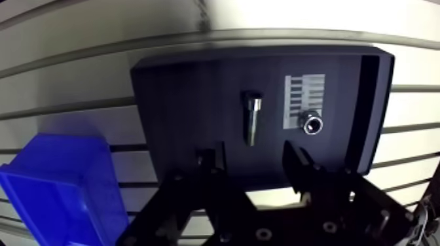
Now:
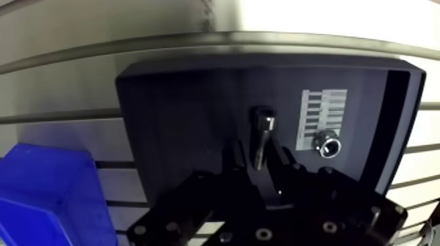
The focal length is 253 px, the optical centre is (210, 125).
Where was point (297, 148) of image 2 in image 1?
[284, 127]
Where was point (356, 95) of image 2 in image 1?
[333, 79]
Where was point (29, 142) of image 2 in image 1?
[48, 132]
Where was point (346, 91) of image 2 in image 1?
[323, 75]
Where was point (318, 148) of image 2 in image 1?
[302, 126]
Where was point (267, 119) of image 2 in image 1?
[255, 101]
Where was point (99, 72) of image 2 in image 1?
[114, 66]
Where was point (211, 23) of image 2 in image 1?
[206, 24]
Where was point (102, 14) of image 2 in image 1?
[116, 18]
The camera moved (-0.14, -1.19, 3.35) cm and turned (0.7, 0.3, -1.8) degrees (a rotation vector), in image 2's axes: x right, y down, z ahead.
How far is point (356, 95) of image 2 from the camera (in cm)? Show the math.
Match in image 1: (333, 79)
Lens distortion: too large to triangulate
Depth ≈ 16.3 cm
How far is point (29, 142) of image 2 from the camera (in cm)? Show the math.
Match in image 1: (48, 132)
Lens distortion: too large to triangulate
Depth ≈ 19.8 cm
